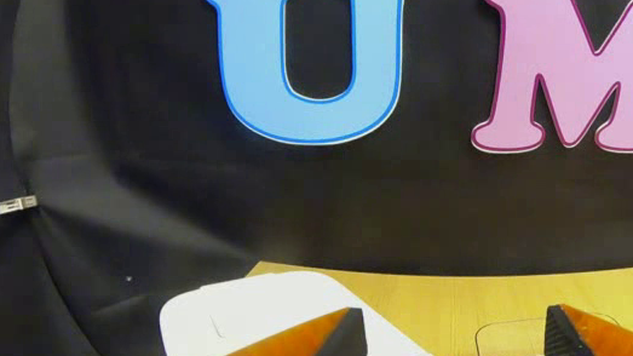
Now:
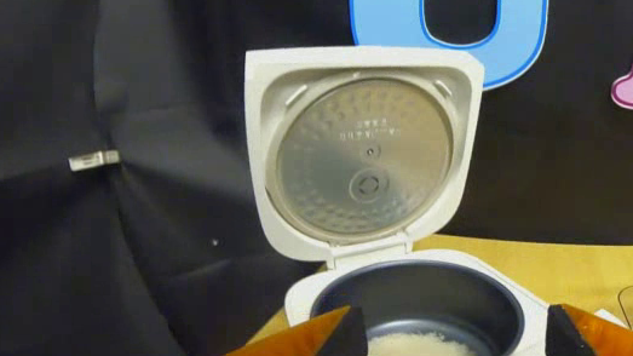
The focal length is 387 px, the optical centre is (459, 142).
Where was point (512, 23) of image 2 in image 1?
[368, 76]
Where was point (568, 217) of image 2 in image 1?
[444, 253]
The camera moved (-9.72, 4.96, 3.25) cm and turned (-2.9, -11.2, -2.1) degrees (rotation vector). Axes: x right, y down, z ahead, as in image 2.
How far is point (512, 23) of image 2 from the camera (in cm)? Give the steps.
In image 1: (368, 76)
Lens distortion: too large to triangulate
Estimated depth ≈ 52.6 cm
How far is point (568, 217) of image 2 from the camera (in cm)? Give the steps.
In image 1: (444, 253)
Lens distortion: too large to triangulate
Estimated depth ≈ 68.8 cm
